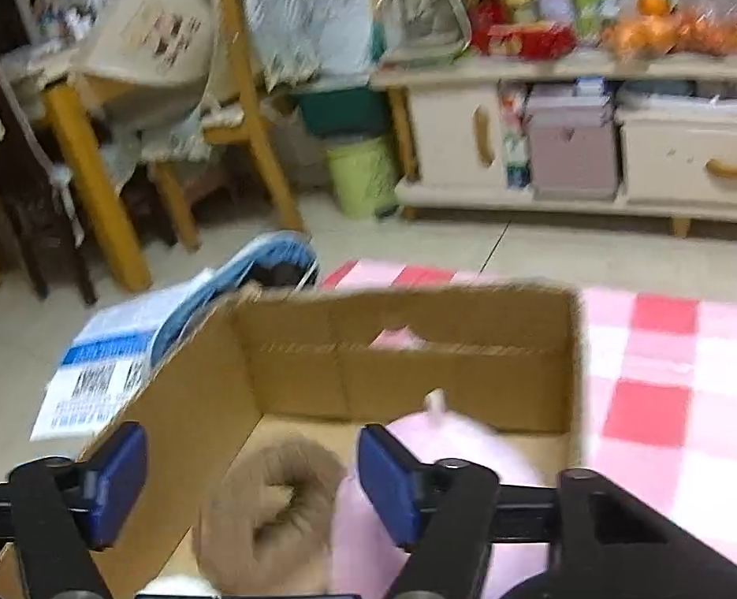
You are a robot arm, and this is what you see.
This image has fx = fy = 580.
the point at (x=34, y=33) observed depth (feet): 7.2
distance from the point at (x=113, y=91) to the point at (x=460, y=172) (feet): 3.0
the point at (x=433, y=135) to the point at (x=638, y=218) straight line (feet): 1.7
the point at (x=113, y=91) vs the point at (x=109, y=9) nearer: point at (x=109, y=9)
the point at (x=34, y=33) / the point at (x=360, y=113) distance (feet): 6.0
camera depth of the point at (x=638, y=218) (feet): 4.0
